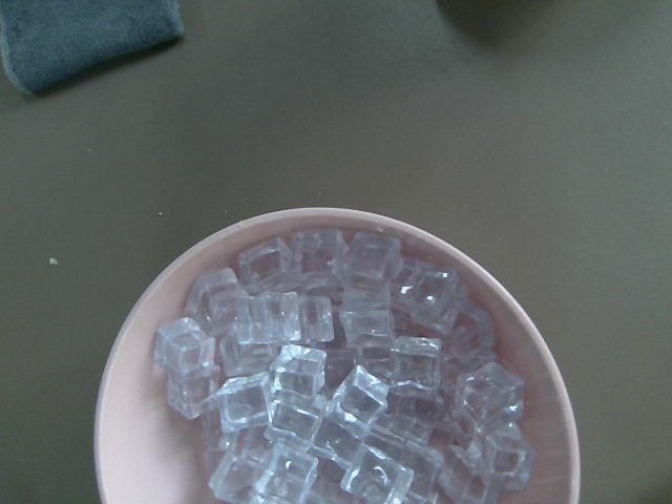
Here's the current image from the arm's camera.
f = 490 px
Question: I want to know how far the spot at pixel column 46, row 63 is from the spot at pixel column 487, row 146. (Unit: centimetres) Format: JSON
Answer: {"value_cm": 29.2}

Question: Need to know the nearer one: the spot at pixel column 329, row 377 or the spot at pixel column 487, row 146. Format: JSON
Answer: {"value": "spot at pixel column 329, row 377"}

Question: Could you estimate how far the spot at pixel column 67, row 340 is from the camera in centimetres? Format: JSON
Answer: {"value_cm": 32.7}

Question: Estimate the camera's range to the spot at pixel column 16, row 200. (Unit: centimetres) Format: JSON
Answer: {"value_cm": 33.6}

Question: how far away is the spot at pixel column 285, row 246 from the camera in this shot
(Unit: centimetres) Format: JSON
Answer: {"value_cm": 23.2}

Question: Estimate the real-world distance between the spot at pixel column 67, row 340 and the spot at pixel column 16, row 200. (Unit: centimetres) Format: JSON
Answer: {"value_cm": 10.5}

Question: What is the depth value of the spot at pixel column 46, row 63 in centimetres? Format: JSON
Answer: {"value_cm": 32.3}

